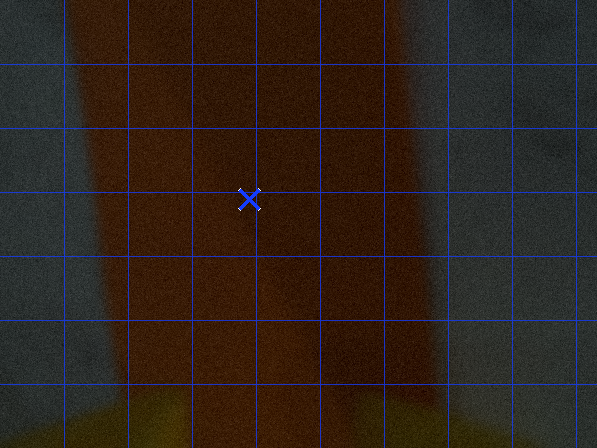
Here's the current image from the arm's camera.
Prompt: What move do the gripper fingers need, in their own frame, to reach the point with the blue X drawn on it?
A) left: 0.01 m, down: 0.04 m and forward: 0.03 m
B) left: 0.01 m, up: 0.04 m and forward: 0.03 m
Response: B

